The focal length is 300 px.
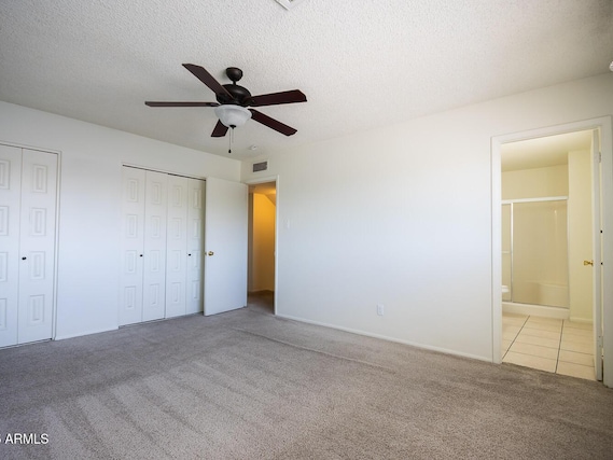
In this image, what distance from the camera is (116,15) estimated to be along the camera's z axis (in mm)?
1869

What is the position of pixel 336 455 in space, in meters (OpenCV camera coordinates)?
(0.16, 1.18, 1.54)

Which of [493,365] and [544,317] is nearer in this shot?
[493,365]

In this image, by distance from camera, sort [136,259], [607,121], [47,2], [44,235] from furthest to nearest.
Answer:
[136,259] → [44,235] → [607,121] → [47,2]

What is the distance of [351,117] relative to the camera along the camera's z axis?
3.30m

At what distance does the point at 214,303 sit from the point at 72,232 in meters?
2.02

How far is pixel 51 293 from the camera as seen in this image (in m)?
3.39

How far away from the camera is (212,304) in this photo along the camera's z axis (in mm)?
4558

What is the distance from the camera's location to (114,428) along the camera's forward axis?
1785 millimetres

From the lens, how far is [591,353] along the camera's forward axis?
2.92 metres

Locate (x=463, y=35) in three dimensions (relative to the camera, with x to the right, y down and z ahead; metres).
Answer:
(1.05, -1.30, 1.94)

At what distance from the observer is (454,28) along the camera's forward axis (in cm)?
189

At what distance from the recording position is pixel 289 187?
4.43m

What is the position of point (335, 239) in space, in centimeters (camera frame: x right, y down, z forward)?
(39, 13, 389)

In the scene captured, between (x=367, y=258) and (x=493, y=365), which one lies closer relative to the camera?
(x=493, y=365)

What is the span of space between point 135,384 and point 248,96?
7.88 feet

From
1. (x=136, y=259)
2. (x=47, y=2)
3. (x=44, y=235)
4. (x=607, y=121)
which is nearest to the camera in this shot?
(x=47, y=2)

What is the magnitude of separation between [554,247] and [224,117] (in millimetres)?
5874

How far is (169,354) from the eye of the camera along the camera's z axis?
2.94 m

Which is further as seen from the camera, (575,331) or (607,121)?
(575,331)

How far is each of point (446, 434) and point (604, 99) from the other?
281 cm

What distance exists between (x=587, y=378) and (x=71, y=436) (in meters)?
3.71

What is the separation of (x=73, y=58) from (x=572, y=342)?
5.56 metres
